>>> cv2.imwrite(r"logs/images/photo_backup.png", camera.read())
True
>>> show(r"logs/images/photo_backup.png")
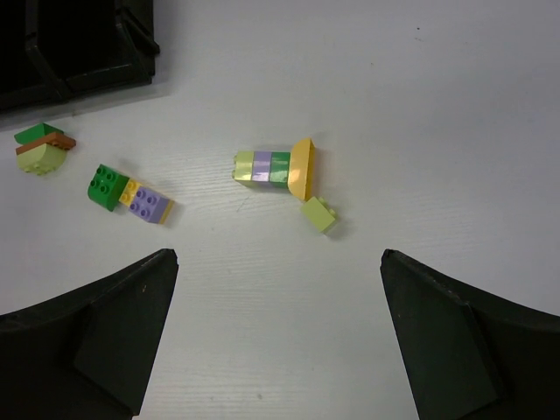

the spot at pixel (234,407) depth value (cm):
35.6
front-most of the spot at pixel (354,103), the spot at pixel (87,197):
spot at pixel (354,103)
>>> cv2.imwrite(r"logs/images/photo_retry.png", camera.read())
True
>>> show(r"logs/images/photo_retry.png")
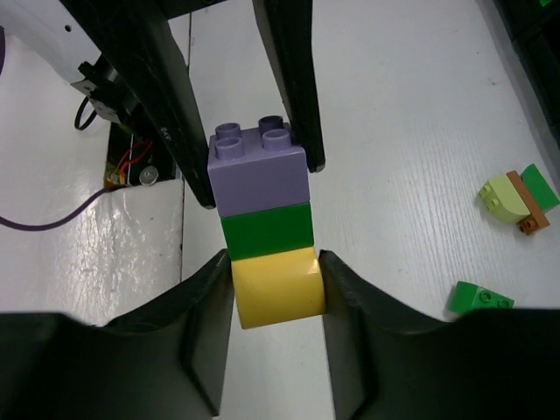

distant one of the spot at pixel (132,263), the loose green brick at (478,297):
spot at pixel (132,263)
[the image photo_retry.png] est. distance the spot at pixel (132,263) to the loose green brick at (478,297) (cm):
40.4
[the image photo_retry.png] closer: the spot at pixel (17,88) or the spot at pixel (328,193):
spot at pixel (328,193)
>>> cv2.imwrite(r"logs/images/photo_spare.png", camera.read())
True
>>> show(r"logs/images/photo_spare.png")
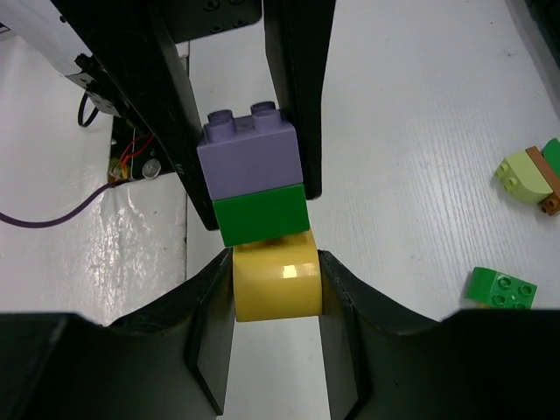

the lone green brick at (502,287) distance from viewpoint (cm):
29.9
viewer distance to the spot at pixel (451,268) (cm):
34.1
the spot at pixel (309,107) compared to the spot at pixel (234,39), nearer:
spot at pixel (309,107)
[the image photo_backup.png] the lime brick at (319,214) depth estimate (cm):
33.0
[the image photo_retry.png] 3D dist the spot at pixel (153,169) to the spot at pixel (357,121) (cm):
29.2
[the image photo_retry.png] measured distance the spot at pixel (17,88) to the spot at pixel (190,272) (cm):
52.9
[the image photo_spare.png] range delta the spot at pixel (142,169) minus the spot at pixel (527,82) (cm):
11.0
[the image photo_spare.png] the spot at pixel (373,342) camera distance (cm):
5.5
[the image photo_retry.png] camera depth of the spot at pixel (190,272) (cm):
43.0
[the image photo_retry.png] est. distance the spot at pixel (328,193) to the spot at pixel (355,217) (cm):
4.5
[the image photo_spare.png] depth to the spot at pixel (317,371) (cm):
34.6
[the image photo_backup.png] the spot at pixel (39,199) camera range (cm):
45.5
